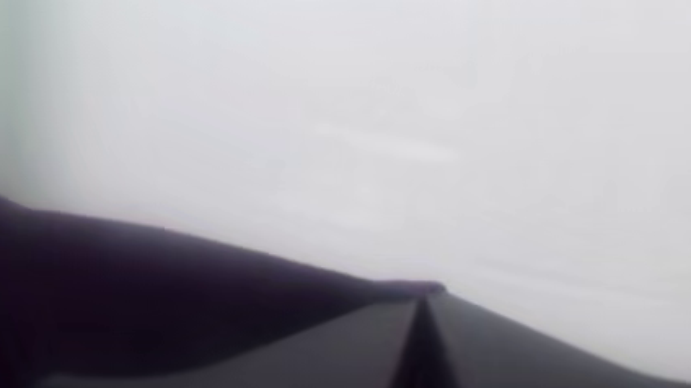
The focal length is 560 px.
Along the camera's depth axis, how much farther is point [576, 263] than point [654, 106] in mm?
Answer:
99
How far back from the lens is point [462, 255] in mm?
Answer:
705
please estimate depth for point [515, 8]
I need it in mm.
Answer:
573
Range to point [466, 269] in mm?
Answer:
711
